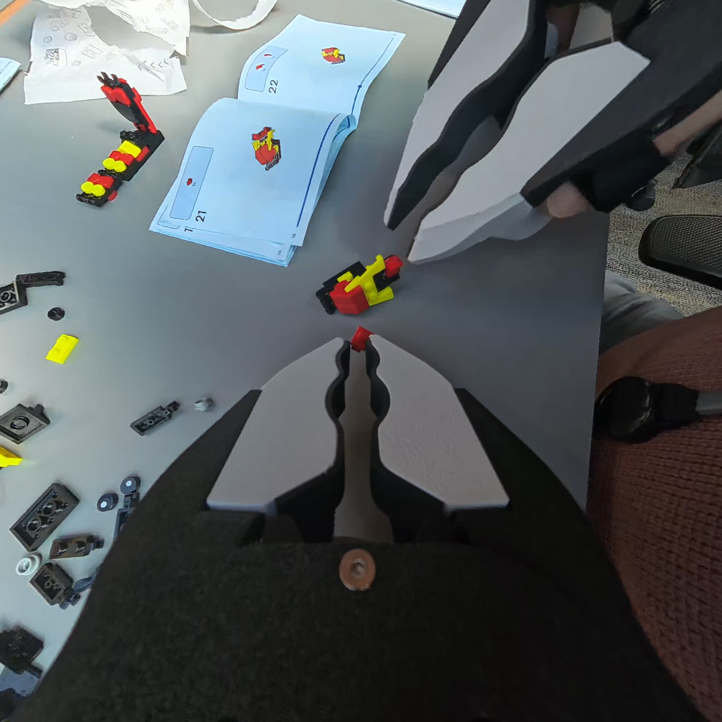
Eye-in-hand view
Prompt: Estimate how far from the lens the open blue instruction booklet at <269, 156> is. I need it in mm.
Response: 200 millimetres.

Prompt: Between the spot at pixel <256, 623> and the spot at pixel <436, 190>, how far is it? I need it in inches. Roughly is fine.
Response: 9 inches.

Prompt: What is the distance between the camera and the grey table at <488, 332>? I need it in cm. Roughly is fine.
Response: 17 centimetres.

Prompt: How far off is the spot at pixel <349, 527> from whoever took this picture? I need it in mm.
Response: 140 millimetres.

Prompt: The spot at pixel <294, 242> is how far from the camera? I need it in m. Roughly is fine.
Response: 0.19 metres.

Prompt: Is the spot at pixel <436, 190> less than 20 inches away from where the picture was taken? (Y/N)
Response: Y.

